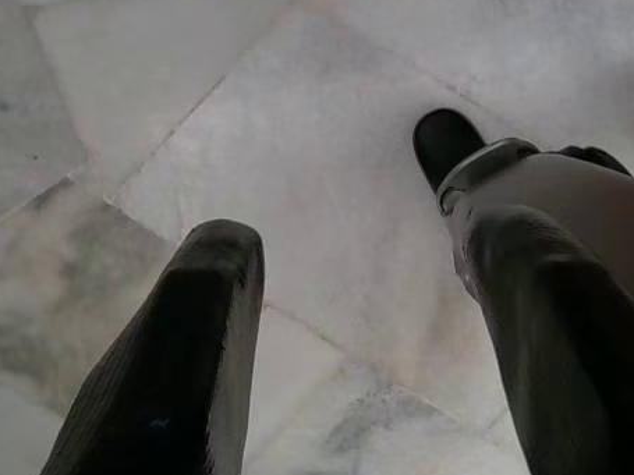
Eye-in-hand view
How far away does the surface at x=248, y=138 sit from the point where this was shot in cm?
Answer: 64.5
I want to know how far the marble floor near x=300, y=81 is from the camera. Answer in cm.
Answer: 62.1
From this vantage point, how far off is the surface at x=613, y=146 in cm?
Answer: 59.3
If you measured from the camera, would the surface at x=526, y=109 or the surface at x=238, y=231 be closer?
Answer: surface at x=238, y=231
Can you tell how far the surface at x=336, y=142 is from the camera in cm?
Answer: 63.1
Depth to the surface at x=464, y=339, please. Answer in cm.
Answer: 65.7
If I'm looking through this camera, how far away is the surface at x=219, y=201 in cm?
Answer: 66.8
